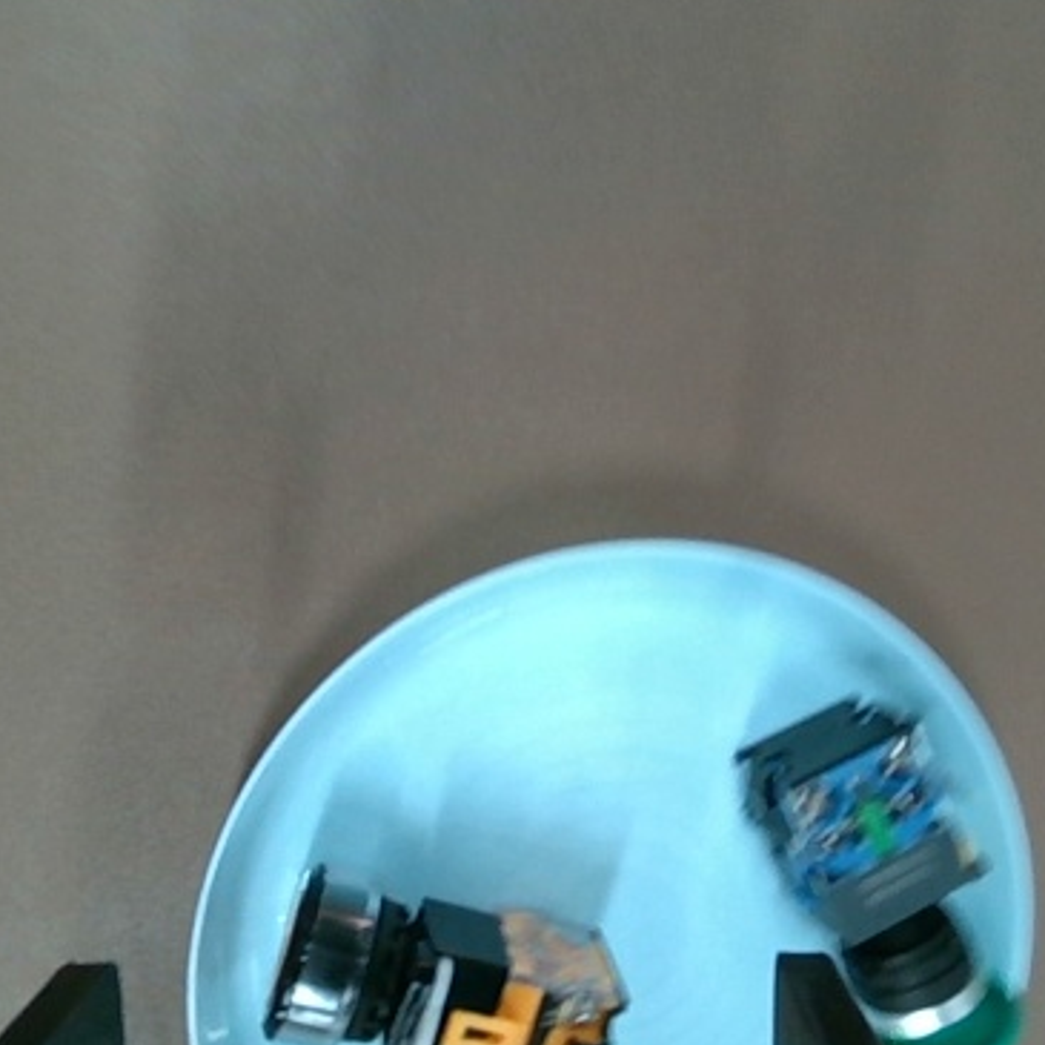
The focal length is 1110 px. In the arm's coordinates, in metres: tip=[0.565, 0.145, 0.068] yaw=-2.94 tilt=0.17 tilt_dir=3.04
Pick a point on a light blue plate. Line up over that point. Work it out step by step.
Light blue plate: at (525, 745)
Spot straight below the gripper: (421, 809)
Offset right in the image ≈ 0.023 m
Offset up in the image ≈ 0.013 m
Image right, in the arm's axes = (cos(yaw), sin(yaw)) = (cos(-2.94), sin(-2.94)) = (-0.980, -0.200)
Image up, in the arm's axes = (-sin(yaw), cos(yaw)) = (0.200, -0.980)
Move = offset right × image right + offset up × image up = 0.023 × (-0.980, -0.200) + 0.013 × (0.200, -0.980) = (-0.020, -0.017) m
New position = tip + move = (0.565, 0.145) + (-0.020, -0.017) = (0.545, 0.128) m
Length of the move = √((-0.020)² + (-0.017)²) = 0.026 m
Lined up to begin with (within 0.02 m)? 0.026 ≥ 0.02, so no
